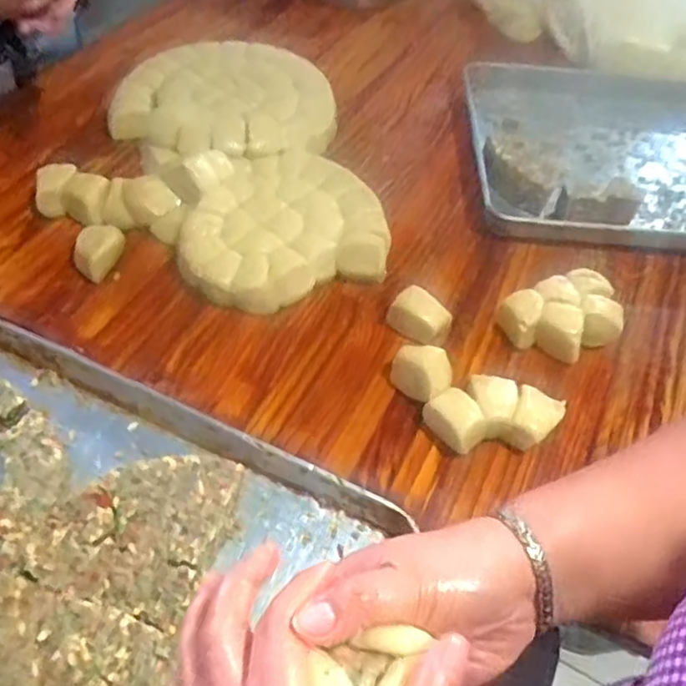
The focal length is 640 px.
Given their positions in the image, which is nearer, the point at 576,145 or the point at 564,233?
the point at 564,233

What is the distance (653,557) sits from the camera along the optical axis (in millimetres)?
307

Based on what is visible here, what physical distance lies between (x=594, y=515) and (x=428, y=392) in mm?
387

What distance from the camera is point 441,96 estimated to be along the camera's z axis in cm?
111.6

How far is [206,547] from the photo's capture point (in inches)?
23.07

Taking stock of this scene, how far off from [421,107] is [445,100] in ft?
0.201

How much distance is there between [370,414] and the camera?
699 mm

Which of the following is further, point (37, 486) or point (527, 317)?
point (527, 317)

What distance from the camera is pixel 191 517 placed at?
600 mm

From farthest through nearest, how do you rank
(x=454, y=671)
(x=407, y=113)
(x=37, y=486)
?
(x=407, y=113) > (x=37, y=486) > (x=454, y=671)

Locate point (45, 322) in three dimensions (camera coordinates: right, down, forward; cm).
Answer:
(-34.5, -2.4, 73.8)

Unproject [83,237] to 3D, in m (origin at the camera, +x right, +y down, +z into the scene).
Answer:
(-0.320, -0.131, 0.788)

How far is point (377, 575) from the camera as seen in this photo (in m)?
0.286

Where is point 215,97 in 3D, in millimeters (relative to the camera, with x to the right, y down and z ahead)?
(-197, -380, 984)

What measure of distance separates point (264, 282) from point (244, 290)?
2.6 cm

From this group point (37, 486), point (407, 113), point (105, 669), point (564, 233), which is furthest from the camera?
point (407, 113)

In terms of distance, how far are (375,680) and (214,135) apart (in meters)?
0.799

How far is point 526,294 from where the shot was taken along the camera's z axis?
779 millimetres

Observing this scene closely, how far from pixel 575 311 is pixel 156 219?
1.785 feet

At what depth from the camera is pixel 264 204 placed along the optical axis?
2.765 ft

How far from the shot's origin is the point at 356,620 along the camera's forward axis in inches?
10.65

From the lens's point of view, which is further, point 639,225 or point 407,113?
point 407,113

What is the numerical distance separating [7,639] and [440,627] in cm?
41.9
